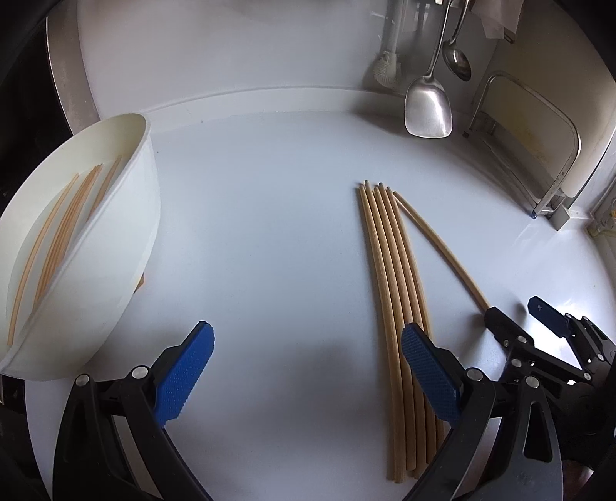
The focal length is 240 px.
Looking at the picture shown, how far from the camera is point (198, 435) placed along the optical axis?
0.317ft

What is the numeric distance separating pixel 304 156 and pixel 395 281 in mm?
165

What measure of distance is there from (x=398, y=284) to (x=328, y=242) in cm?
6.0

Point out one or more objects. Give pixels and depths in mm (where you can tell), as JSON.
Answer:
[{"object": "white brush", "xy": [387, 66], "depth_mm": 250}, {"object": "metal rack", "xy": [531, 146]}, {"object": "tilted white container", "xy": [126, 215], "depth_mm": 107}, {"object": "ladle", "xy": [456, 62]}, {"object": "steel spatula", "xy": [427, 104], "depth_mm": 244}]

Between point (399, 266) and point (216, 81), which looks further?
point (216, 81)

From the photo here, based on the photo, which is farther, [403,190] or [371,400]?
[403,190]

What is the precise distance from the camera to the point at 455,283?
16.3 cm

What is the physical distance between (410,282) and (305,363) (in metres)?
0.09

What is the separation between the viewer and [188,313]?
0.14 m

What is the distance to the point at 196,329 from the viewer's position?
97mm

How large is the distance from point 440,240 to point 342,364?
134mm

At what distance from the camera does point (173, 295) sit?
14.5cm

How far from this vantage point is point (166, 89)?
238 millimetres

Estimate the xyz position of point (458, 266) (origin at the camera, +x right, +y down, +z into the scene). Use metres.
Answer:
(0.127, 0.008, 0.171)

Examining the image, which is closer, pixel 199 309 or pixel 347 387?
pixel 347 387

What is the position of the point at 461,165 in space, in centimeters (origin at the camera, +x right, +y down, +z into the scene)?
(22.1, -13.2, 26.9)

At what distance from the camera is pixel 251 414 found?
10.9cm

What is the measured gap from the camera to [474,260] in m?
0.18
